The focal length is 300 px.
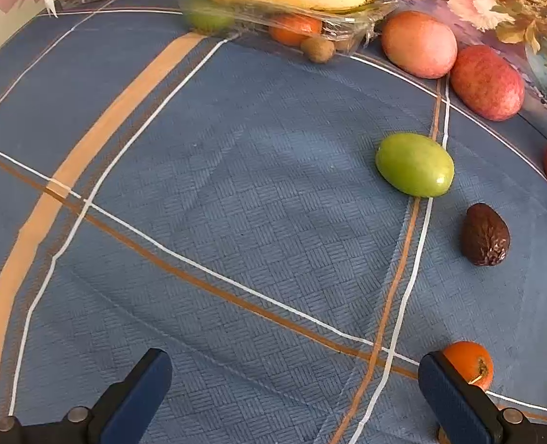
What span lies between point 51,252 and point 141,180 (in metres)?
0.073

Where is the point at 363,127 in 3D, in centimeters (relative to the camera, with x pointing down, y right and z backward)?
(-6.7, 6.0, -19.3)

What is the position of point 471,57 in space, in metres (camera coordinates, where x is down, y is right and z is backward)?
(-0.157, 0.171, -0.194)

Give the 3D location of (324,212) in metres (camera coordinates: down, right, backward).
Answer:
(-0.005, 0.028, -0.166)

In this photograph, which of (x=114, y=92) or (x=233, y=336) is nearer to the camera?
(x=233, y=336)

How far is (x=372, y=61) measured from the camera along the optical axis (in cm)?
22.8

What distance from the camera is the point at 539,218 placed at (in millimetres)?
180

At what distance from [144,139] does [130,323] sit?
11.5 centimetres

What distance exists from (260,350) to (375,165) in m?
0.131

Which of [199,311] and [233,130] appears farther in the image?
[233,130]

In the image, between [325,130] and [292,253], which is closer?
[292,253]

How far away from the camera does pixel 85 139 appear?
176 mm

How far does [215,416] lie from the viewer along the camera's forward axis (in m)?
0.119

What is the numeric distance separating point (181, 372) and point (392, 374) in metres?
0.109

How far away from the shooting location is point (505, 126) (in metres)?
0.225

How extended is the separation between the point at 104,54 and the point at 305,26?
0.185 m

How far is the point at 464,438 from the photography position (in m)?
0.056

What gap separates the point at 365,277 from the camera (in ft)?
0.502

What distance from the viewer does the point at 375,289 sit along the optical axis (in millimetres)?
151

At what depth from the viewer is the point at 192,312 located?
0.139 meters

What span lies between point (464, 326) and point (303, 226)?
11.6cm
